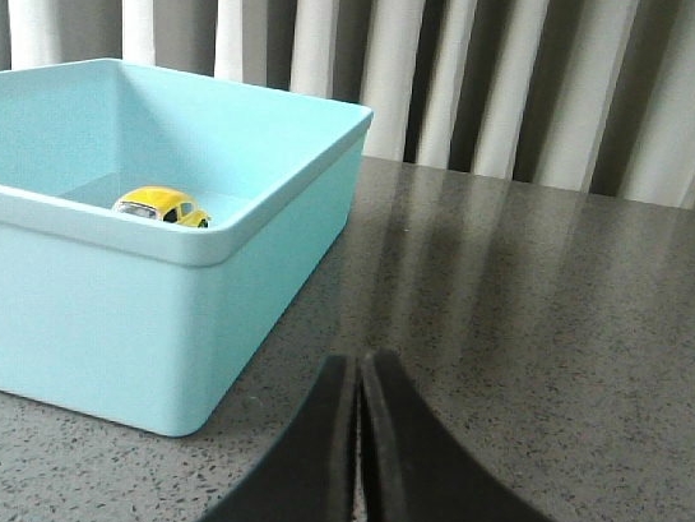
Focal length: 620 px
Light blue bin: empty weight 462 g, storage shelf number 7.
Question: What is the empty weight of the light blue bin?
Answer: The light blue bin weighs 462 g when empty.

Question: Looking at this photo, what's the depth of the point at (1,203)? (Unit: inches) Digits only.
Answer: 9.2

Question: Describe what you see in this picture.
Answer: A yellow toy car sits inside a light blue open bin on a dark speckled surface, with pale vertical folds or slats behind it and dark gripper fingers at the bottom.

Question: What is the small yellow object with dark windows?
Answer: A toy car

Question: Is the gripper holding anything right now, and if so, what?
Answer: No, it isn't holding anything

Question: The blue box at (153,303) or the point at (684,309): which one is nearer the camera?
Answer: blue box at (153,303)

